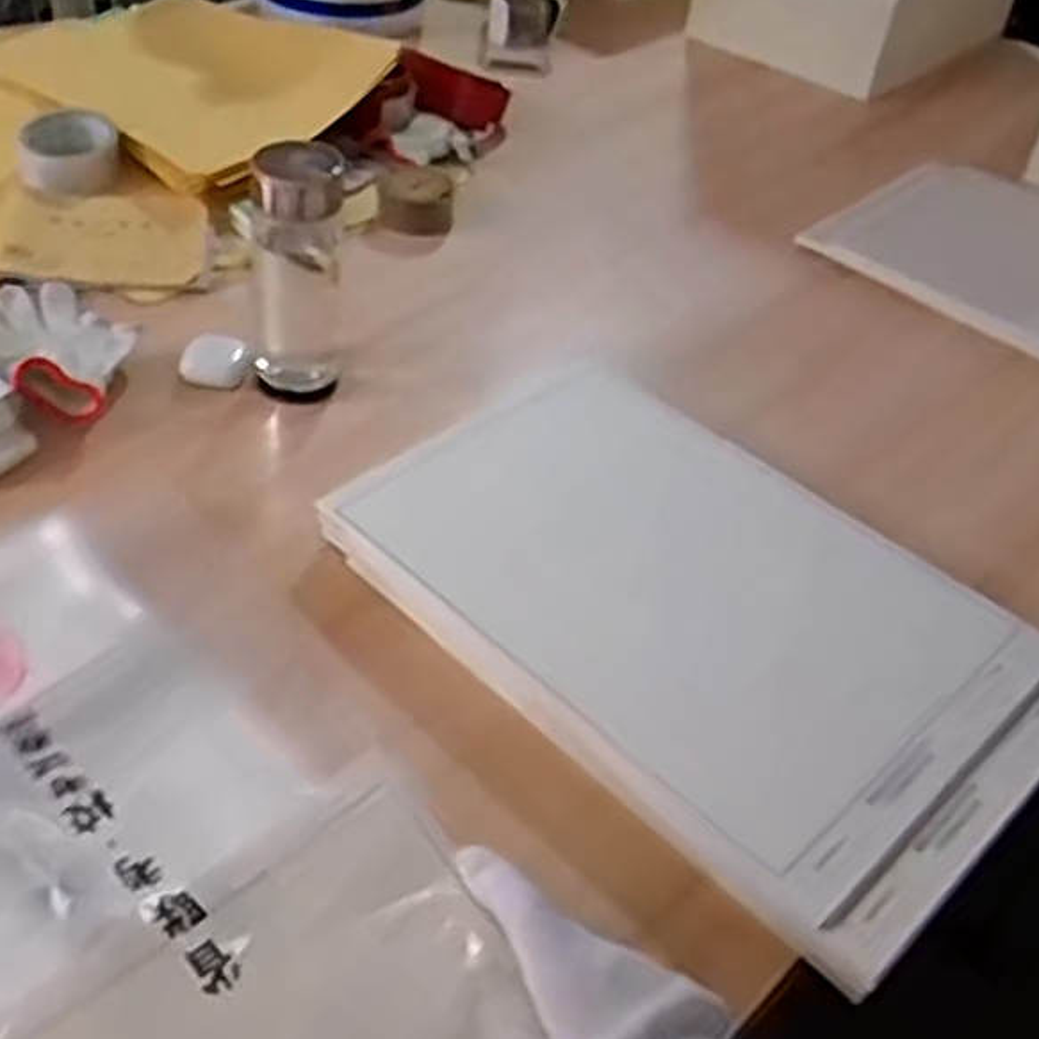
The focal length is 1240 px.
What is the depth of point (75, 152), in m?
1.154
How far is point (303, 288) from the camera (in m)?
0.880
